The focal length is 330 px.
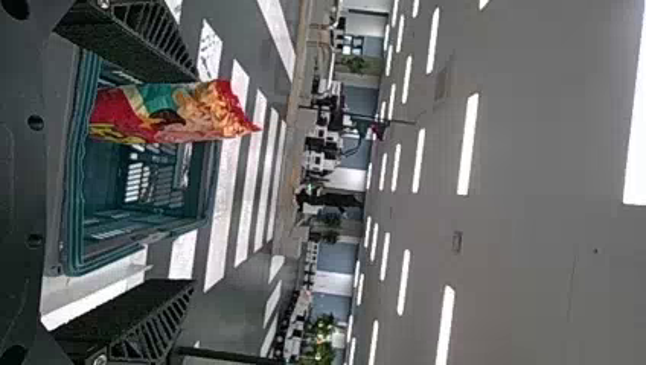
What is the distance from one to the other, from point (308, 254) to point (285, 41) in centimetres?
1185.6

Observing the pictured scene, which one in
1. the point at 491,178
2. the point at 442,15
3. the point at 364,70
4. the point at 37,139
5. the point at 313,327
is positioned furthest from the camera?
the point at 364,70

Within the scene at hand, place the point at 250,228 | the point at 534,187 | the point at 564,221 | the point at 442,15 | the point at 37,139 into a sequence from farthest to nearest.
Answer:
the point at 442,15 > the point at 250,228 > the point at 534,187 > the point at 564,221 > the point at 37,139

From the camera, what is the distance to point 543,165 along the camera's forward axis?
8.435 feet

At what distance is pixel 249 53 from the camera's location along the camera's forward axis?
3.530 metres

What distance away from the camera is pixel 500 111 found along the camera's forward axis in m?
3.415

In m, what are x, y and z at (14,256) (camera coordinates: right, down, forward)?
(-0.130, 0.032, 0.138)

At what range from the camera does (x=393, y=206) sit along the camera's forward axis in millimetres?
8628

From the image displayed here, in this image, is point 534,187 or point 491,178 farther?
point 491,178

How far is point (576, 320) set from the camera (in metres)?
2.032

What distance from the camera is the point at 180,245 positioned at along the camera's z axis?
2.508m

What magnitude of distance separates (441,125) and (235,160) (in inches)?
138.82

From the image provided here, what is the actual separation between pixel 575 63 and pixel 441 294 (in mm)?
3174

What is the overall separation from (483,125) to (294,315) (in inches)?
328.36

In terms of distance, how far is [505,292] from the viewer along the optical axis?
9.461 feet

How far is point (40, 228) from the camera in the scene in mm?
140

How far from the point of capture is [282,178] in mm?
6793

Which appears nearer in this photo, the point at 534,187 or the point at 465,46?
the point at 534,187

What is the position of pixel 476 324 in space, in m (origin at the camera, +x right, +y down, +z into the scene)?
(1.549, 1.463, 3.325)

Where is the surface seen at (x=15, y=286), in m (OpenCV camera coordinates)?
(-0.129, 0.045, 0.138)

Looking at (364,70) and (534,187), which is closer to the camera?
(534,187)

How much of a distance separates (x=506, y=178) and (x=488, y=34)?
1.978 meters

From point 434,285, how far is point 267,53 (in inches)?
155.03
